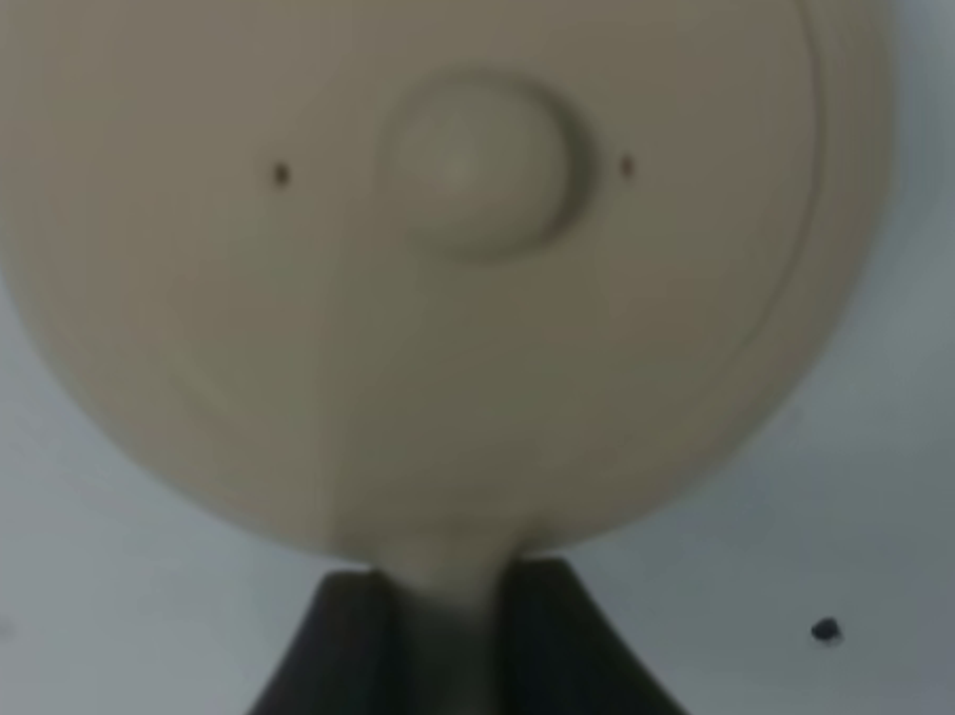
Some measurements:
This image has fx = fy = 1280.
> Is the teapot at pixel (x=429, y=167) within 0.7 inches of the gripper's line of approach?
No.
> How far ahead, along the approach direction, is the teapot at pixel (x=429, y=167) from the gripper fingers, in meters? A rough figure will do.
0.05 meters.
